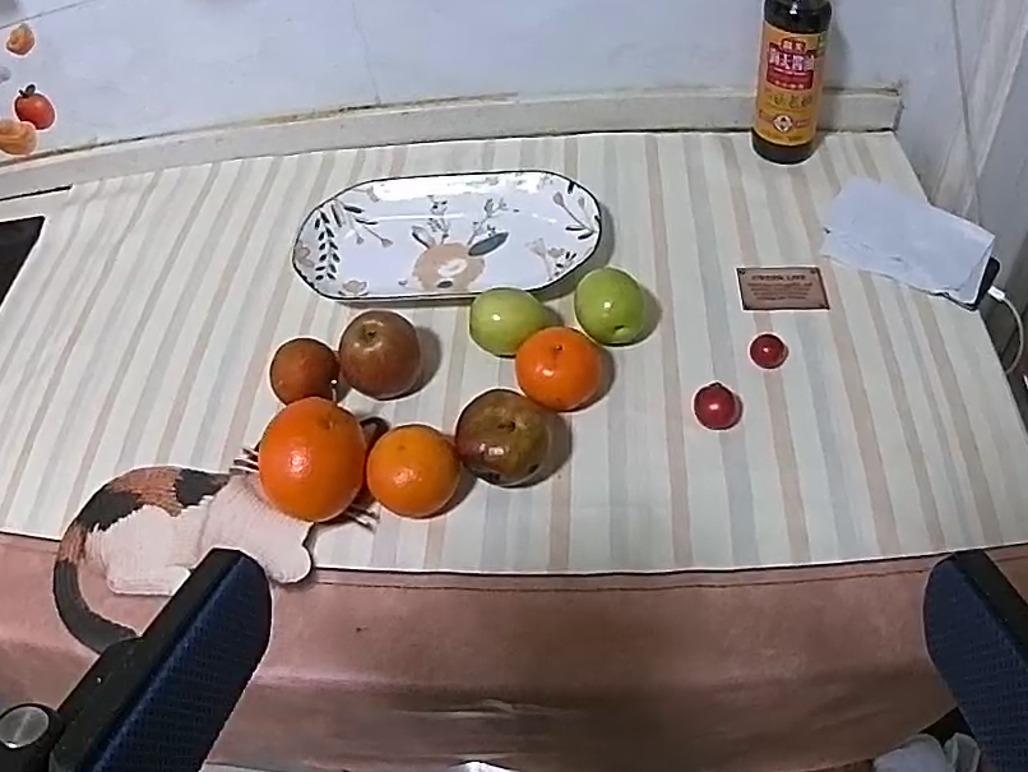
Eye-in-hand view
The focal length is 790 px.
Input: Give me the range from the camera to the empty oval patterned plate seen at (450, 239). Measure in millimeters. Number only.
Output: 702
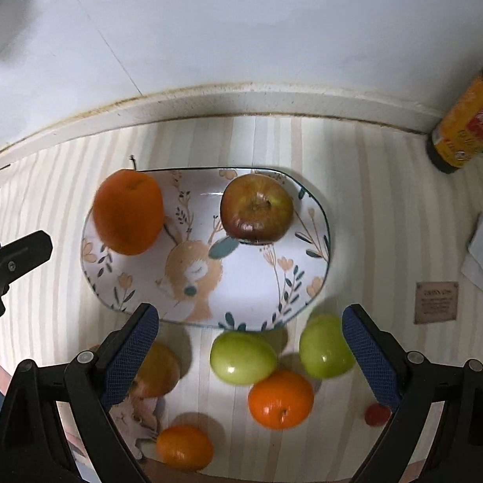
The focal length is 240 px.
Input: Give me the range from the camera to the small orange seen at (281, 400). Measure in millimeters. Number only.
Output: 177
